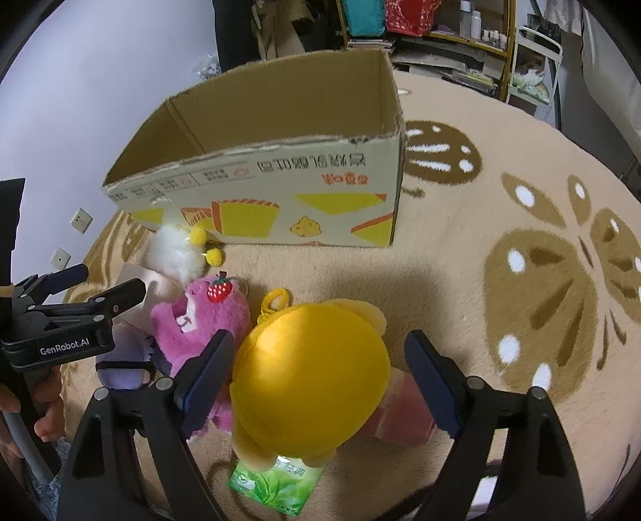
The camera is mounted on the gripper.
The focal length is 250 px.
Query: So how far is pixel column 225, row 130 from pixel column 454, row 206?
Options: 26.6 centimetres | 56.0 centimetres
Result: 26.6 centimetres
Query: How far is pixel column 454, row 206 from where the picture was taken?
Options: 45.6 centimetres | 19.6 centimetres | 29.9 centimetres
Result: 19.6 centimetres
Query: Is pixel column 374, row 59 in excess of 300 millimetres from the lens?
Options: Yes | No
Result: No
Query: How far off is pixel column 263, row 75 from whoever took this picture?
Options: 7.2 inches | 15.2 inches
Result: 7.2 inches
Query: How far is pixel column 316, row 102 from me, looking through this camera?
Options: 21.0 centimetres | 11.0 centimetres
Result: 21.0 centimetres
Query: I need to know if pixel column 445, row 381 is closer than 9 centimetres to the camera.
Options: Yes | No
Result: Yes
